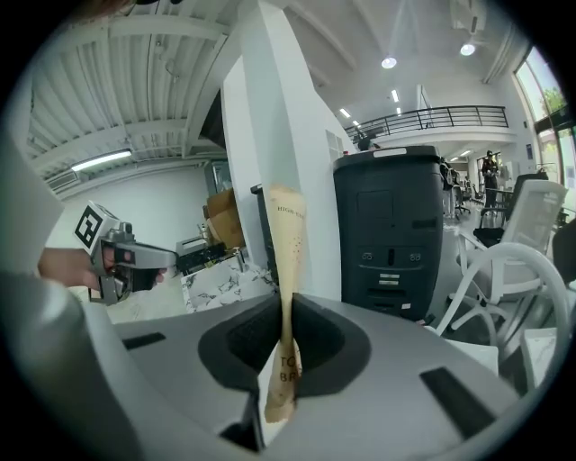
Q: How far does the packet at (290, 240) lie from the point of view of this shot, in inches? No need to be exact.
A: That's 5 inches.
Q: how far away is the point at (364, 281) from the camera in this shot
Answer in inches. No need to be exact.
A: 25 inches.
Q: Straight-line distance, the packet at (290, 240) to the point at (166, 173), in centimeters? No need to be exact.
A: Close to 419 centimeters.
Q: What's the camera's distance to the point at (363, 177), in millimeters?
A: Maybe 528 millimeters.
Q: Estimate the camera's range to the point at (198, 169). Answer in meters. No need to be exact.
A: 3.17 meters, roughly.
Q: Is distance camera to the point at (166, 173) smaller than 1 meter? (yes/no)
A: no
